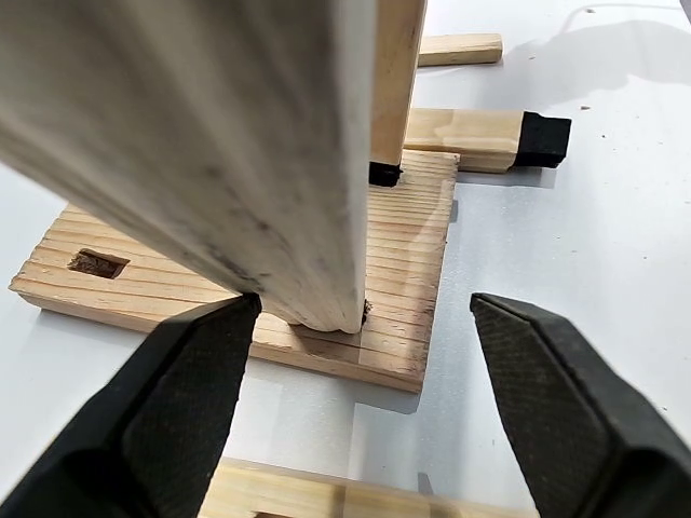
- From the camera's point of view, which is nearer: point (553, 36) or point (434, 365)?
- point (434, 365)
- From the camera's point of view, which is nearer: point (669, 228) or point (649, 358)?
- point (649, 358)
- From the camera's point of view, which is nearer: point (586, 229) or point (638, 368)?
- point (638, 368)
- Does the gap between the lens and point (385, 166) exceed 8.5 cm? Write 1 for yes and 0 for no.
- 1
- Next, the distance between point (669, 228) and point (649, 358).
- 8.5 cm
